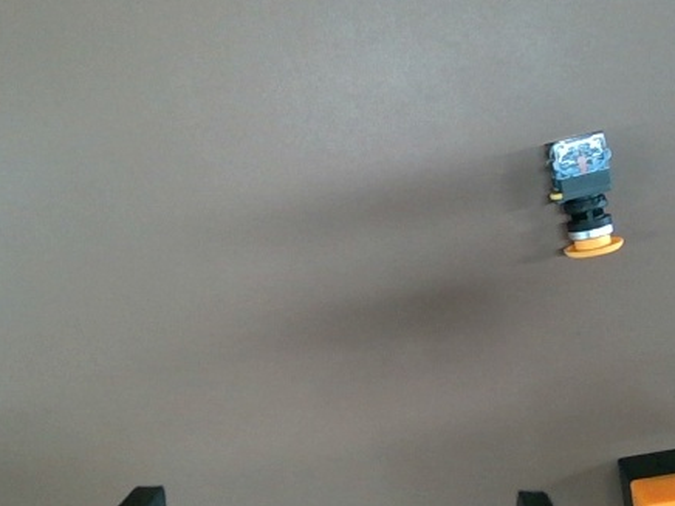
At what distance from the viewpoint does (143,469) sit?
506 millimetres

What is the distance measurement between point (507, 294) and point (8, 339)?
0.394 meters

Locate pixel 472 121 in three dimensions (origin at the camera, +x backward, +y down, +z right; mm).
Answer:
(-410, -90, 93)

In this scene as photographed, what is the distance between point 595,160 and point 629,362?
0.161m

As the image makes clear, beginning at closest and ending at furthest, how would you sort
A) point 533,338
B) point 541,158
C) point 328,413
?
point 541,158
point 533,338
point 328,413

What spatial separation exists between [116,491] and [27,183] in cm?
26.3

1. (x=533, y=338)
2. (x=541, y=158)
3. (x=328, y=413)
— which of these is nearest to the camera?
(x=541, y=158)

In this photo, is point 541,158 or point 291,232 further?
point 291,232

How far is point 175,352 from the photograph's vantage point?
47.8 cm

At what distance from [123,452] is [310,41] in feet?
1.182

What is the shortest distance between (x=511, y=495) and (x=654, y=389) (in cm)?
14.1

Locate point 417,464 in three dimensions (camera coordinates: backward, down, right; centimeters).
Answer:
(-47.1, 17.1, 6.5)

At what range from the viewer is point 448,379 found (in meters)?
0.452

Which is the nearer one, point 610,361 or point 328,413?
point 610,361

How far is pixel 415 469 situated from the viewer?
18.60 inches

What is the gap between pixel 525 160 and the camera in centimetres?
41.0

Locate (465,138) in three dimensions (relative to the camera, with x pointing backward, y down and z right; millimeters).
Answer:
(-413, -79, 89)

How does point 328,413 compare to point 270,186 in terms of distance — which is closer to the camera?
point 270,186

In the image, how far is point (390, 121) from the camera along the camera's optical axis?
1.370 feet

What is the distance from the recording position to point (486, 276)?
431 mm

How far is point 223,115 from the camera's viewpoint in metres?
0.433

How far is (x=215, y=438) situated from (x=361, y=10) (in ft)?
1.128

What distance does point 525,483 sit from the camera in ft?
1.517
